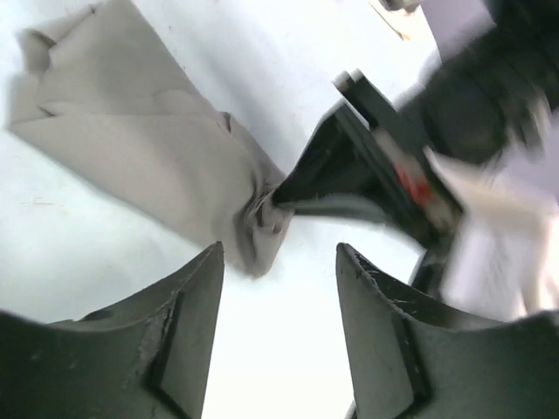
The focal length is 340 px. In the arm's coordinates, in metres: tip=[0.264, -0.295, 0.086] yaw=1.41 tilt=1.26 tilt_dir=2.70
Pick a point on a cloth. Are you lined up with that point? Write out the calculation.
Cloth: pixel (106, 102)
Where the gripper would land, going straight down: (194, 268)
Offset right in the image ≈ -0.063 m
Offset up in the image ≈ 0.088 m
Image right, in the arm's axes = (cos(yaw), sin(yaw)) = (cos(1.41), sin(1.41)) = (0.160, 0.987)
Image up, in the arm's axes = (-sin(yaw), cos(yaw)) = (-0.987, 0.160)
Move = offset right × image right + offset up × image up = -0.063 × (0.160, 0.987) + 0.088 × (-0.987, 0.160) = (-0.097, -0.048) m
Goal = tip + move = (0.264, -0.295) + (-0.097, -0.048) = (0.167, -0.343) m
Length of the move = √((-0.097)² + (-0.048)²) = 0.108 m
Lined up (within 0.02 m)? 0.108 ≥ 0.02, so no
